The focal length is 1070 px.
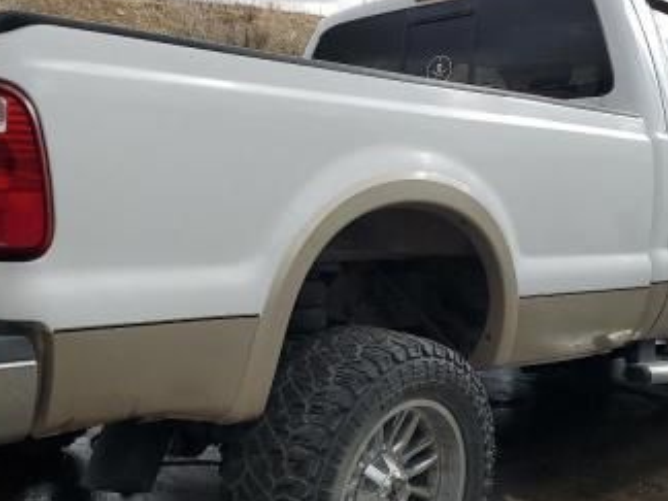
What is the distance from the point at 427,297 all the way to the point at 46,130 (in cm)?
178

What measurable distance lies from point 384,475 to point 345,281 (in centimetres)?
72

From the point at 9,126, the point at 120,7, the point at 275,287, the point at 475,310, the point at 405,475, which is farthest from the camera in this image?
the point at 120,7

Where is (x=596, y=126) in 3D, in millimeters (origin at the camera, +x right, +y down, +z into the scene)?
(891, -417, 3671)

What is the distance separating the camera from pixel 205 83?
243 cm

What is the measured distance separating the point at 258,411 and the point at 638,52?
89.9 inches

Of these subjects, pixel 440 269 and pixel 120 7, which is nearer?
pixel 440 269

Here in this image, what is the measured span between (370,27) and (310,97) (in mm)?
2414

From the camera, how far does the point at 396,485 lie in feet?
9.91

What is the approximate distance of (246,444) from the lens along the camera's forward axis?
2694 mm

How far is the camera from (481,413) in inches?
122

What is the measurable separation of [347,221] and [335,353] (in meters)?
0.35

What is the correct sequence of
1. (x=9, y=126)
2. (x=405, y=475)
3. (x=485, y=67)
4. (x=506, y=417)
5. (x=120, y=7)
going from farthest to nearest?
(x=120, y=7) → (x=506, y=417) → (x=485, y=67) → (x=405, y=475) → (x=9, y=126)

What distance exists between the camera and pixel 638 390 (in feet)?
20.8

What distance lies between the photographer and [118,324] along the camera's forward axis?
7.52 ft

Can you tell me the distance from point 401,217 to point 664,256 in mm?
1356

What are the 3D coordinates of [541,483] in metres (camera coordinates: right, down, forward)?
(0.89, 1.00, 4.55)

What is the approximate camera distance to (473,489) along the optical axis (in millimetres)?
3123

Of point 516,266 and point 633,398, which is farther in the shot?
point 633,398

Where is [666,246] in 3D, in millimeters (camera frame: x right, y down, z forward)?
(1260, -13, 4078)

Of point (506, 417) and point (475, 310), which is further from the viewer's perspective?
point (506, 417)

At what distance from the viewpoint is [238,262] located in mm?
2507

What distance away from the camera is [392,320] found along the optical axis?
11.8 feet
